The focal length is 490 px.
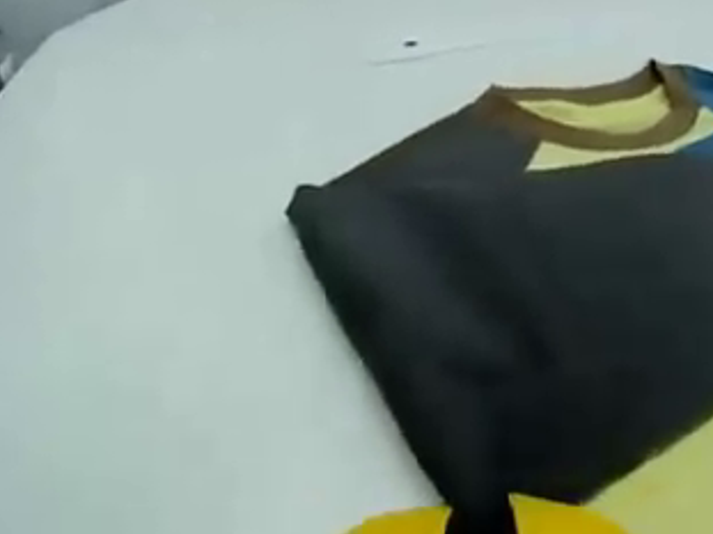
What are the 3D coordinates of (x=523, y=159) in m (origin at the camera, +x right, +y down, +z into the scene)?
(0.074, -0.050, 0.207)

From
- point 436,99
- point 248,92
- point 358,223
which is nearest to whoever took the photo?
point 358,223

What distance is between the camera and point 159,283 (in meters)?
0.198

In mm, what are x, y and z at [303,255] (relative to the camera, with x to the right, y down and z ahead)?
(-21, -5, 193)

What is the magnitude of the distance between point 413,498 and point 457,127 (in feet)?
0.575

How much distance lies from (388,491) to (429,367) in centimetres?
3.8

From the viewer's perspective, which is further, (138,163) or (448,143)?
(138,163)

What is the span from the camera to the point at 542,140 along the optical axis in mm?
216

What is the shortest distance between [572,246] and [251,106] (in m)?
0.218

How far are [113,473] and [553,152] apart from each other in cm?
22.6

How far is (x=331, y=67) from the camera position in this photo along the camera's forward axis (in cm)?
31.4

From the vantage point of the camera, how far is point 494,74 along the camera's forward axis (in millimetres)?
281

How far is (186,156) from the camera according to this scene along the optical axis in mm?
265

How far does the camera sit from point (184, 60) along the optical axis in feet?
1.252

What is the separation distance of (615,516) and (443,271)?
0.093 m

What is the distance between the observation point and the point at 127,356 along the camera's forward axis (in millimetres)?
175

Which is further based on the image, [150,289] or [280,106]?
[280,106]

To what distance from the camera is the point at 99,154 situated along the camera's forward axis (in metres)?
0.293

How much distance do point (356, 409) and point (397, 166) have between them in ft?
0.373

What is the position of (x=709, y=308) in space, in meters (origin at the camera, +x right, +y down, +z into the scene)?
(0.118, 0.014, 0.133)

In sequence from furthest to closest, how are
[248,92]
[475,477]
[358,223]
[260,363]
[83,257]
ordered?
[248,92]
[83,257]
[358,223]
[260,363]
[475,477]

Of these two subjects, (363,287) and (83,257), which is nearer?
(363,287)

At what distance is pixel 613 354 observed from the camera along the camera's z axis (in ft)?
0.425
